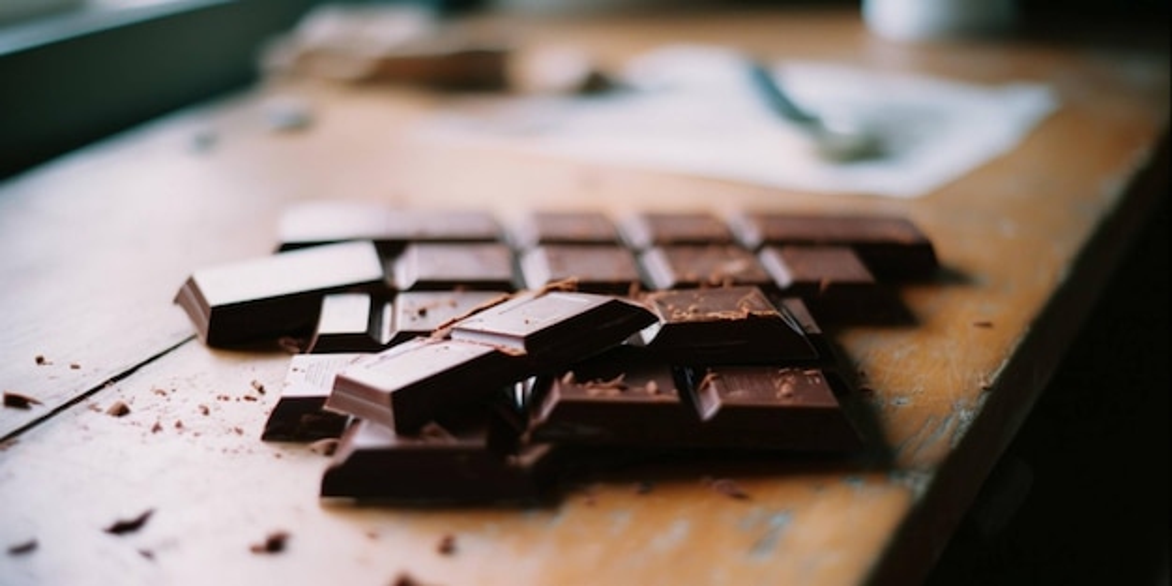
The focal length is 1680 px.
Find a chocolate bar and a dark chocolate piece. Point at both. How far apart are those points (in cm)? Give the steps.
Chocolate bar: at (691, 407), depth ≈ 35.7 cm
Dark chocolate piece: at (435, 467), depth ≈ 33.7 cm
Gap across the image ≈ 5.4 cm
Depth gap = 35.7 − 33.7 = 2.0 cm
Distance = √(gap across the image² + depth gap²) = √(5.4² + 2.0²) = 5.8 cm
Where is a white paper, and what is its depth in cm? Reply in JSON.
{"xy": [761, 141], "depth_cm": 61.2}
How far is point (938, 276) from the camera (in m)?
0.465
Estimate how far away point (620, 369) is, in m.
0.364
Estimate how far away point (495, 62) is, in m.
0.694
